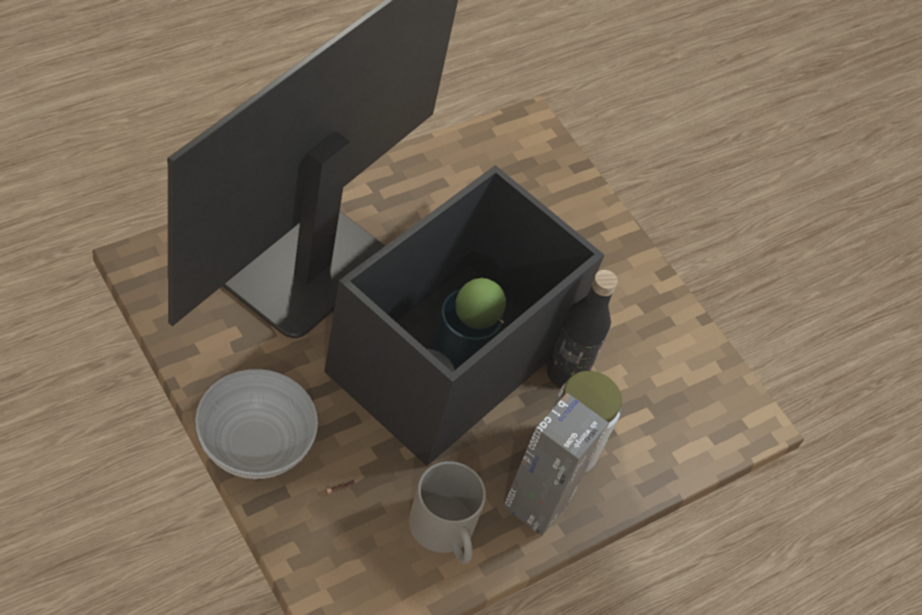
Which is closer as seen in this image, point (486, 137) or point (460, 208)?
point (460, 208)

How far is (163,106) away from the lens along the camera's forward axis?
3.217 m

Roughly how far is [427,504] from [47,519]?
1013 mm

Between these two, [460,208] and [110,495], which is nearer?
[460,208]

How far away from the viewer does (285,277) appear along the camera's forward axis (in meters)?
2.069

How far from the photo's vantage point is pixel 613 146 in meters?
3.372

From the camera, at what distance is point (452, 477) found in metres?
1.880

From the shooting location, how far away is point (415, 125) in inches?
82.75

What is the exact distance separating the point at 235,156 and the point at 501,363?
0.448 m

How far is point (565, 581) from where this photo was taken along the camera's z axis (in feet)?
8.921

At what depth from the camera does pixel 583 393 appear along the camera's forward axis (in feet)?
6.146

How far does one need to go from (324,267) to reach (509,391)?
0.325 meters

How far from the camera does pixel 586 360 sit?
1.989m

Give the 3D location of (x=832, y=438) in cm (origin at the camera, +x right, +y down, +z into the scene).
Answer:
(77.5, 27.4, 300.5)

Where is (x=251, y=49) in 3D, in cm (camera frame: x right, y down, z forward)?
(-49.0, -60.2, 335.7)

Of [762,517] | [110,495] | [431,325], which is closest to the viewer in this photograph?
[431,325]

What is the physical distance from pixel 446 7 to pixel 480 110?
144.4cm
